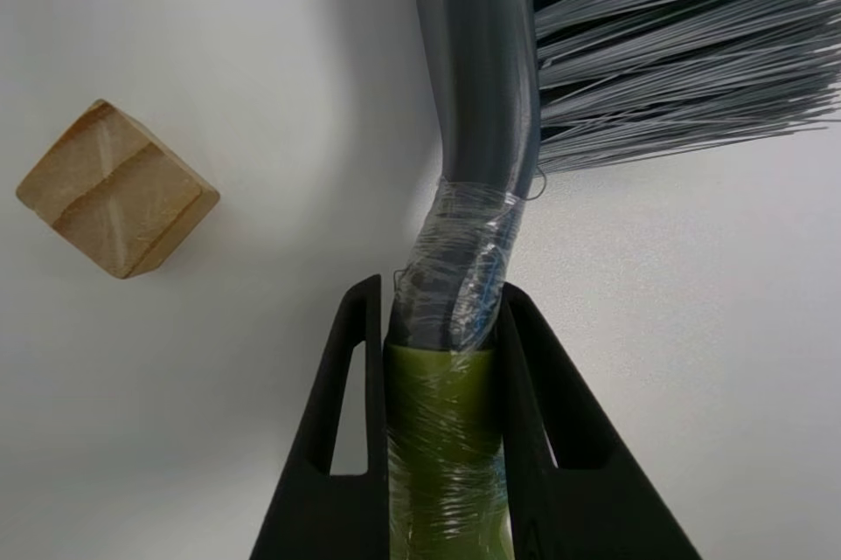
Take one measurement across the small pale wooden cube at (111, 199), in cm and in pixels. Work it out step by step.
Actual size ≈ 2.6 cm
Endpoints: (72, 244), (162, 142)
Size in the image = √((162 - 72)² + (244 - 142)²) = 136 px
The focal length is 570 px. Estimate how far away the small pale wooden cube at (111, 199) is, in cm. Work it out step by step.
Distance from the camera = focal length × actual size / size in the image = 570 × 2.6 / 136 = 10.9 cm
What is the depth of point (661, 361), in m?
0.161
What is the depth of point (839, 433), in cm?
17.5
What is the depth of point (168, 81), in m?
0.129
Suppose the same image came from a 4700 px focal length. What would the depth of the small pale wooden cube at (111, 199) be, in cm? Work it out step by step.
Distance from the camera = focal length × actual size / size in the image = 4700 × 2.6 / 136 = 89.9 cm
